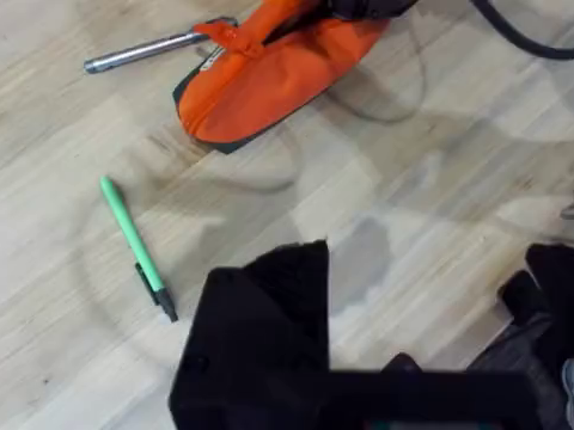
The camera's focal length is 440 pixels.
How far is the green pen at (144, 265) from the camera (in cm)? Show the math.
Actual size ≈ 14.4 cm
Edges: (102, 178), (172, 321)
Size in pixels = √((172 − 102)² + (321 − 178)²) = 159 px
Depth = focal length × actual size ÷ size in pixels = 440 × 14.4 ÷ 159 = 39.8 cm
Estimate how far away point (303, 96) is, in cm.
39.2
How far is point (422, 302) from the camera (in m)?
0.483
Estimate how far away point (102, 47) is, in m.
0.394
